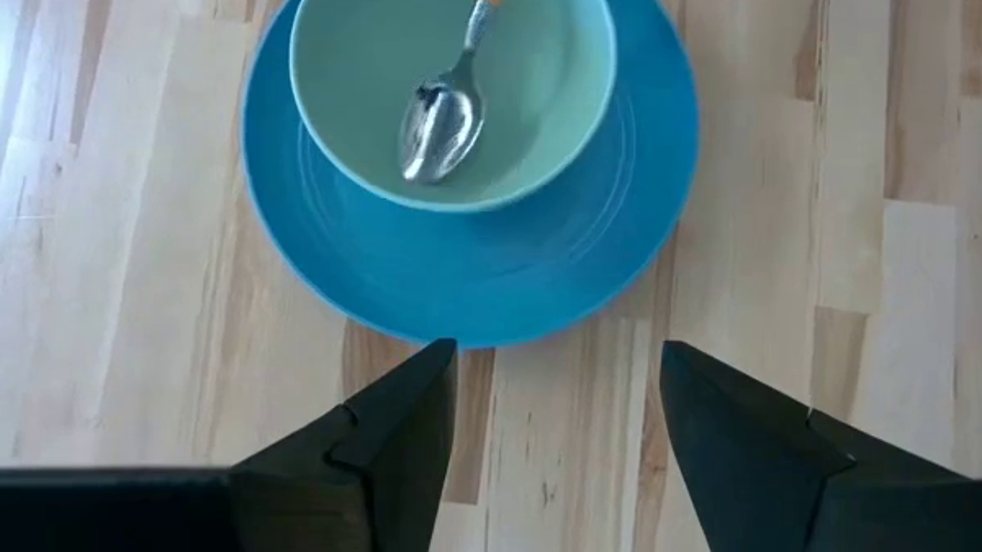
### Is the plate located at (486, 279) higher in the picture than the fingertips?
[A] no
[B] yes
B

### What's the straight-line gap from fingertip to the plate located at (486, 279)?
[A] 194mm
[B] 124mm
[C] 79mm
A

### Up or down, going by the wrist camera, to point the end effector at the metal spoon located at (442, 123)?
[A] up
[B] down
A

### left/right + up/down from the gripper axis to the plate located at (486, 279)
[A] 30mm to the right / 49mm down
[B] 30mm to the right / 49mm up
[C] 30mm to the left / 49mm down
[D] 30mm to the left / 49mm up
C

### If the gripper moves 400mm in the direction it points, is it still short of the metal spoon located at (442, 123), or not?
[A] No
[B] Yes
A

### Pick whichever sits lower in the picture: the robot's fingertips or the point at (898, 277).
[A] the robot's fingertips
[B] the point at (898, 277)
A

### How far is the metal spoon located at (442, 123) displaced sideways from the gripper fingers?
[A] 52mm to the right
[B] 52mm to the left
B

